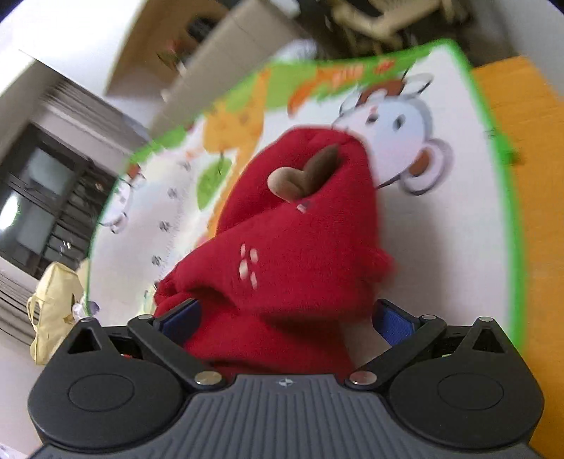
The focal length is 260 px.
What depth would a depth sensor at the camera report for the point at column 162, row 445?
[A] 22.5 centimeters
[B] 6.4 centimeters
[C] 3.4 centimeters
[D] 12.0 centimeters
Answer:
C
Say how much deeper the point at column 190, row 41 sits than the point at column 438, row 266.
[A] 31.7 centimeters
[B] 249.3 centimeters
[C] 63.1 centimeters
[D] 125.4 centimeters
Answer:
D
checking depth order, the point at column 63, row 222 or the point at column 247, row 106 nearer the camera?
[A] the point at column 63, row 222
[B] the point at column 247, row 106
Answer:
B
